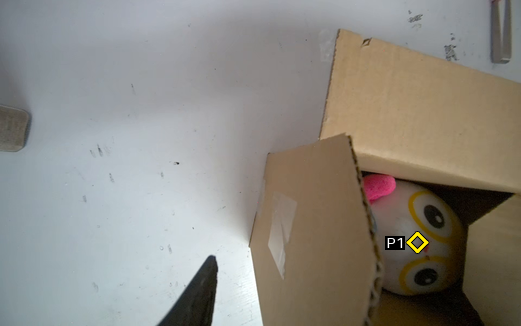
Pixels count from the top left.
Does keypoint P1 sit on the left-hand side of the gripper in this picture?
No.

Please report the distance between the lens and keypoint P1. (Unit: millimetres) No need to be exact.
About 184 mm.

